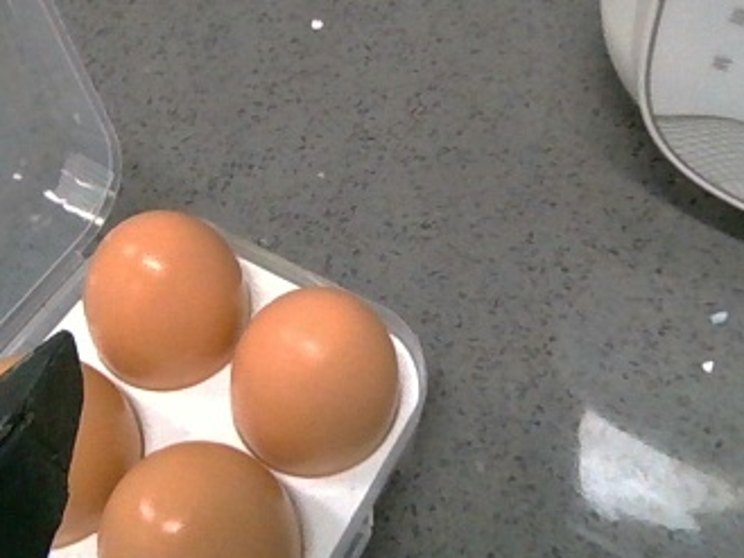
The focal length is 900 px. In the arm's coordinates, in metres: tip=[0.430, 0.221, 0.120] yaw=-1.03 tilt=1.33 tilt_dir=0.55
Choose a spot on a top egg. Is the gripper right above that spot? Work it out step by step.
Top egg: at (166, 297)
Where the gripper would land: below the picture
Offset right in the picture ~ -0.060 m
Offset up in the picture ~ 0.080 m
Picture right, in the arm's axes = (cos(yaw), sin(yaw)) = (cos(-1.03), sin(-1.03)) = (0.515, -0.857)
Picture up, in the arm's axes = (-sin(yaw), cos(yaw)) = (0.857, 0.515)
Move = offset right * picture right + offset up * picture up = -0.060 * (0.515, -0.857) + 0.080 * (0.857, 0.515) = (0.038, 0.093) m
Target = tip + move = (0.430, 0.221) + (0.038, 0.093) = (0.468, 0.314) m
Length of the move = sqrt(0.038**2 + 0.093**2) = 0.100 m
Lined up (within 0.02 m)? 0.100 >= 0.02, so no
